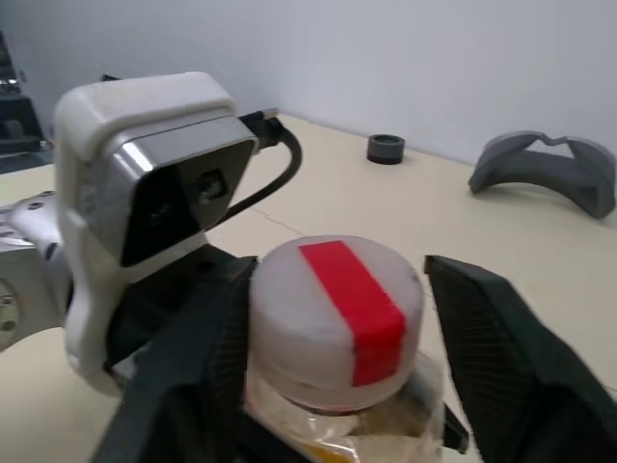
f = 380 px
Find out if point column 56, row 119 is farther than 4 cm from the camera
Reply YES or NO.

YES

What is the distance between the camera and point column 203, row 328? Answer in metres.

approx. 0.070 m

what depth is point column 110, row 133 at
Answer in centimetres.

approx. 8.7 cm

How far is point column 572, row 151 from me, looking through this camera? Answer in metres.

approx. 0.479 m

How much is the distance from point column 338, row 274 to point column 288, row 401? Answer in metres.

approx. 0.032 m

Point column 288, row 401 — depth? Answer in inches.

approx. 3.4 in

